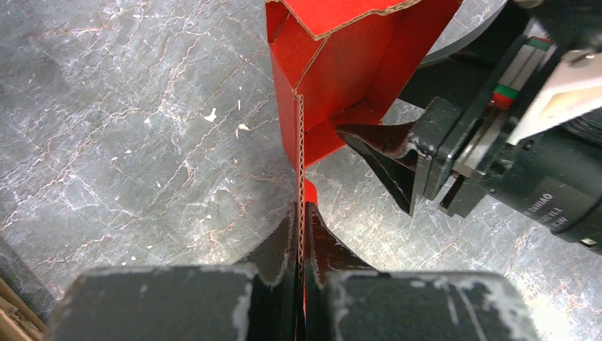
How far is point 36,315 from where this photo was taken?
211mm

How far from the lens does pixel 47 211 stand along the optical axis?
0.214 m

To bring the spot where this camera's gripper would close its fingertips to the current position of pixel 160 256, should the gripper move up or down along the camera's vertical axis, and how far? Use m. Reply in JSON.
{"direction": "down", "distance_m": 0.044}

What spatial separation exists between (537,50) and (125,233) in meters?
0.258

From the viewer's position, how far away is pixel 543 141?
121mm

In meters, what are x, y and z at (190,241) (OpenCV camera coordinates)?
(-0.086, 0.052, 0.227)

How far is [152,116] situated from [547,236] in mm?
348

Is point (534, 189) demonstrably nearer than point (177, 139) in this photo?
Yes

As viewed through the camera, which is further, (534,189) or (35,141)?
(35,141)

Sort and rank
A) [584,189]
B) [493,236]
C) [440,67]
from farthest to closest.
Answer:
[493,236], [440,67], [584,189]

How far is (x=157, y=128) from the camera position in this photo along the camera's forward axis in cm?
22.6

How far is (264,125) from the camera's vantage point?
0.238 m

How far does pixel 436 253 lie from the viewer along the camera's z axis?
10.10 inches

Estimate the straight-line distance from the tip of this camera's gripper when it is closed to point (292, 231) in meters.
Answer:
0.043

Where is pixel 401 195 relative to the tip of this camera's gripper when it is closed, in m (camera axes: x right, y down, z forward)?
(0.064, -0.003, 0.050)

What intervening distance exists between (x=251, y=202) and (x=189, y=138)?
0.067m

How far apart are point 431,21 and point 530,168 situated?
0.262 feet

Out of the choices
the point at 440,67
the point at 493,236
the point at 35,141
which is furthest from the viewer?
the point at 493,236

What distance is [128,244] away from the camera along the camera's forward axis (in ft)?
0.725

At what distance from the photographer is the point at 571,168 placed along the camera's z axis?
4.61 inches

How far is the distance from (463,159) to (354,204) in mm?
141

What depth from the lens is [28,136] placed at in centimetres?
21.3

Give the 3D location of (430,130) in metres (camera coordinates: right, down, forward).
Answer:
(0.045, -0.015, 0.110)

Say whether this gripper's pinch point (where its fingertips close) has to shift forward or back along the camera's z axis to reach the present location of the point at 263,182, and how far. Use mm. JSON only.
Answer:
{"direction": "forward", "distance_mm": 88}

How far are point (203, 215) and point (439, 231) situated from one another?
192 mm

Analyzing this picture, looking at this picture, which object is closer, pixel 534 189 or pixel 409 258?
pixel 534 189

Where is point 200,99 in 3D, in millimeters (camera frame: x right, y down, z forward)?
(-80, -54, 232)
